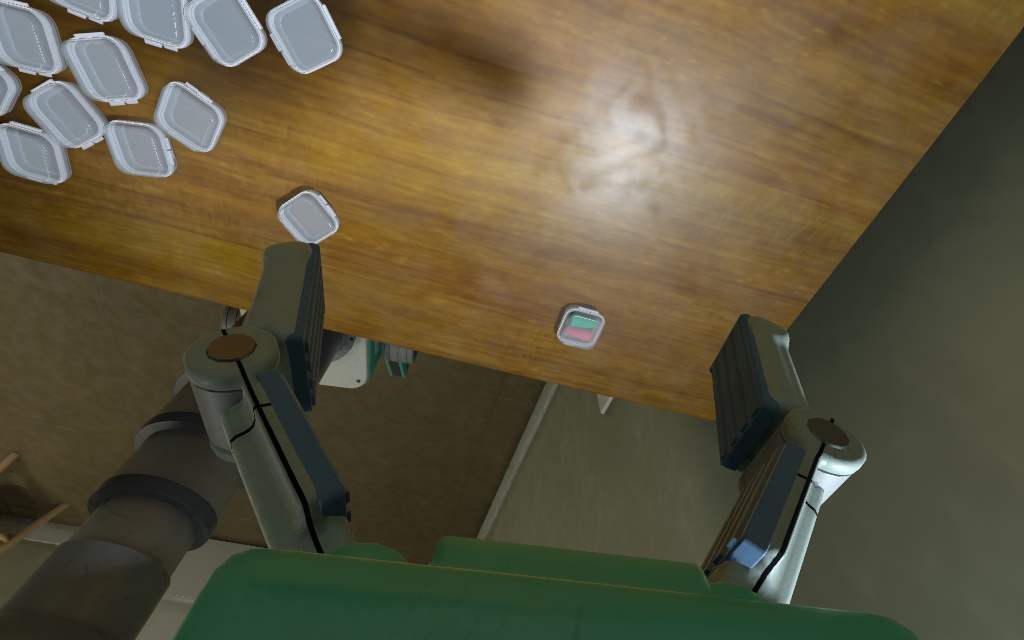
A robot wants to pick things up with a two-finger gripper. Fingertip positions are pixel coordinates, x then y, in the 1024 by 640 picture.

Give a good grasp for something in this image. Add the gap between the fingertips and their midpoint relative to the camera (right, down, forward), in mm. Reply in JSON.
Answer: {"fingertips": [[554, 315], [604, 328]], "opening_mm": 46, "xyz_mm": [59, 2, 376]}

